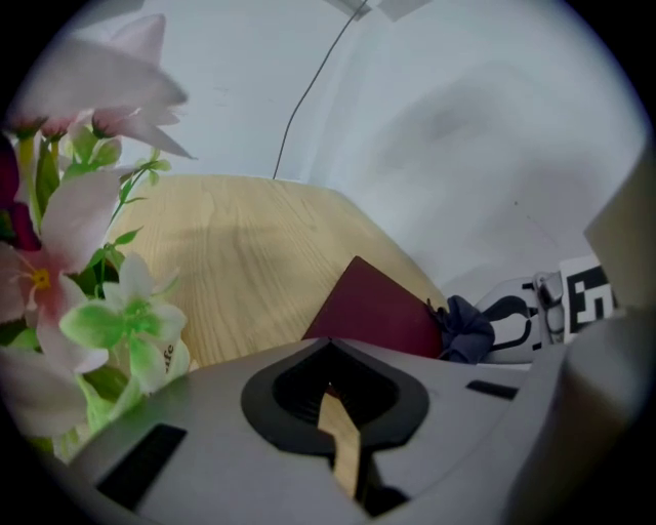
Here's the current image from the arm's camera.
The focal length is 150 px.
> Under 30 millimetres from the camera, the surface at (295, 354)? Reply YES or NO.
NO
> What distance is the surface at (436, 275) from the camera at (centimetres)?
36.6 centimetres
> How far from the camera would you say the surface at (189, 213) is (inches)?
7.7 inches
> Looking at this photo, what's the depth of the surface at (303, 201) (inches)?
15.1 inches
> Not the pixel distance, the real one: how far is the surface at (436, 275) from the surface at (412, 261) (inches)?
2.9 inches
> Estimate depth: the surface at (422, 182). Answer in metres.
0.347 metres
